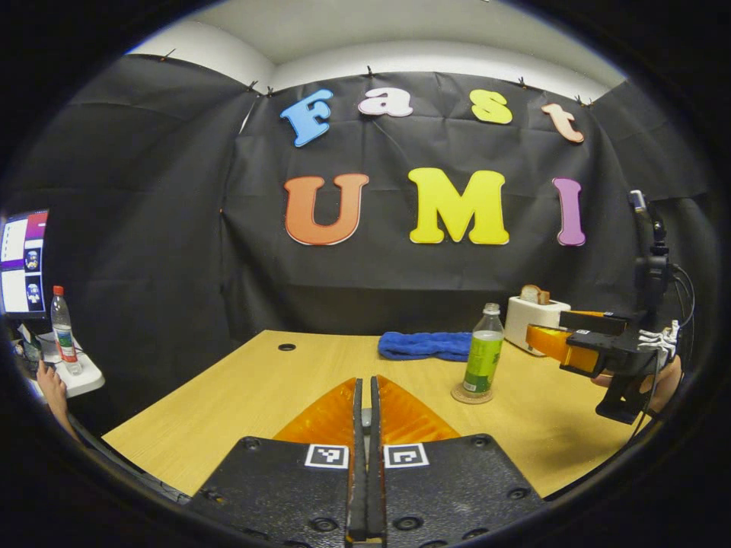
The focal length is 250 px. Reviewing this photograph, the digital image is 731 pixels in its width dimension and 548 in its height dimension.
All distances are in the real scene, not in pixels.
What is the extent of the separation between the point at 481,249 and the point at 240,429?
80.9cm

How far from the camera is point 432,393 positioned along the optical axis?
16.29 inches

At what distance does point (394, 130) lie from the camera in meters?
0.785

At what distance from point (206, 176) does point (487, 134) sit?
111.4 centimetres

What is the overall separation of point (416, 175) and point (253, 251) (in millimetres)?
655

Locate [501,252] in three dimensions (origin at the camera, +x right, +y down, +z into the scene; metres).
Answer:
(0.442, -0.081, 0.701)

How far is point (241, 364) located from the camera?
49.8 centimetres

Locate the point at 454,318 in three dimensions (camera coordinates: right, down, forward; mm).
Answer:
(288, 162, 732)

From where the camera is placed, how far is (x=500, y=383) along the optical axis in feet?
1.363

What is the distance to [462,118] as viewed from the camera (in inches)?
28.80

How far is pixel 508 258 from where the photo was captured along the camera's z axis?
69.6 cm

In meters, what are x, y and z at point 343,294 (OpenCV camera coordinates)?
(-0.073, 0.074, 0.781)

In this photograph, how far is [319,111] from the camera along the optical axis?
844mm

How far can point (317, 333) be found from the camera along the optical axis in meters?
0.810

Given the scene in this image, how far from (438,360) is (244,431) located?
486 millimetres

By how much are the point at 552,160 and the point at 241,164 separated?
4.196 feet

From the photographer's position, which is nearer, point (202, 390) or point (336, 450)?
point (336, 450)

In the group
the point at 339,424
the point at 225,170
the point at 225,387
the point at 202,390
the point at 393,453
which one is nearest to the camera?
the point at 393,453

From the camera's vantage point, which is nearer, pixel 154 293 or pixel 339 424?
pixel 339 424

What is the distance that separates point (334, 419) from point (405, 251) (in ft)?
2.290

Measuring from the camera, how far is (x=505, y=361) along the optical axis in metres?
0.514

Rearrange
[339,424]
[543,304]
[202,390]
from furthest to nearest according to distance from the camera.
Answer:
[543,304] > [202,390] > [339,424]

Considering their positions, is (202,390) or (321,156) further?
(321,156)
